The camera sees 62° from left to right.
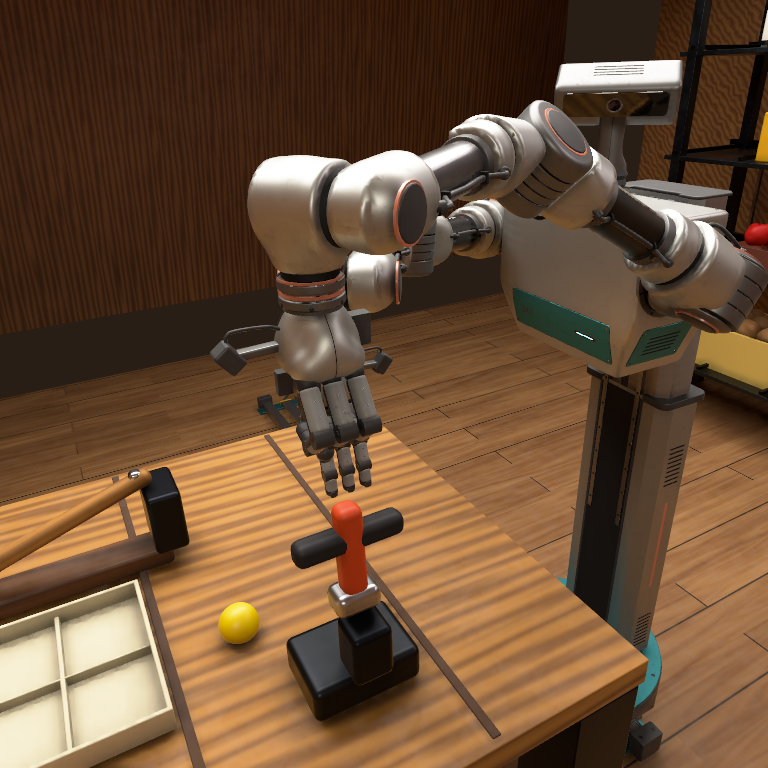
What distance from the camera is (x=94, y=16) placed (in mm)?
3998

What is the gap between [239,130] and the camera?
4.659m

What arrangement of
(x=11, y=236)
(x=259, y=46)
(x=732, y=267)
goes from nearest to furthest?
(x=732, y=267) < (x=11, y=236) < (x=259, y=46)

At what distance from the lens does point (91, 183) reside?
4329mm

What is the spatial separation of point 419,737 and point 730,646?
5.046 feet

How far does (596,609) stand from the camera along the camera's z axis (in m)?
1.553

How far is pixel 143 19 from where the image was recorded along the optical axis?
4.127m

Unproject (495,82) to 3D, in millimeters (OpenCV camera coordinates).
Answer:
(964, -2607, 5517)

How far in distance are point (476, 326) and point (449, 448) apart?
1.582m

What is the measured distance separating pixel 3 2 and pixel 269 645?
4437 mm

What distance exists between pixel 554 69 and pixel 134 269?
13.322 ft

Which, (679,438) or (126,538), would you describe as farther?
(679,438)

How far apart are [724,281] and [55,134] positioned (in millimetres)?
4426

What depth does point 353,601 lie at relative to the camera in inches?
27.57

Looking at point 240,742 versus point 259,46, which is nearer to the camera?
point 240,742

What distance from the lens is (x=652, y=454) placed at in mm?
1290

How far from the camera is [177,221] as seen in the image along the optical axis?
468.5cm

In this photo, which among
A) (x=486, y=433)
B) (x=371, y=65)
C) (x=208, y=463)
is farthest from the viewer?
(x=371, y=65)

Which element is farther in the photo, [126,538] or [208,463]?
[208,463]

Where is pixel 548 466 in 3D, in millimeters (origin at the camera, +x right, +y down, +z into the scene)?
(704, 353, 2729)

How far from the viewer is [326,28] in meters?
4.687

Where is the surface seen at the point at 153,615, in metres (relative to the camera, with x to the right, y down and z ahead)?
(-0.320, 0.322, 0.887)

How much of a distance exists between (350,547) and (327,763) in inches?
9.38
